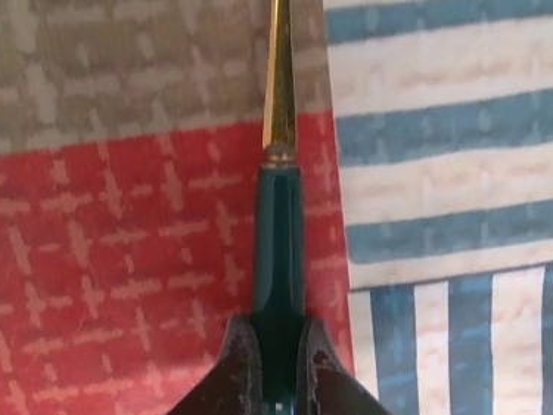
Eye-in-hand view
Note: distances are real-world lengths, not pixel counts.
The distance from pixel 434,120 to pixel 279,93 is 0.038 m.
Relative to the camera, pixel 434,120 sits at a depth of 0.138 m.
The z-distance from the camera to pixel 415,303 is 0.149 m.
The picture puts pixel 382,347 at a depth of 0.151 m.
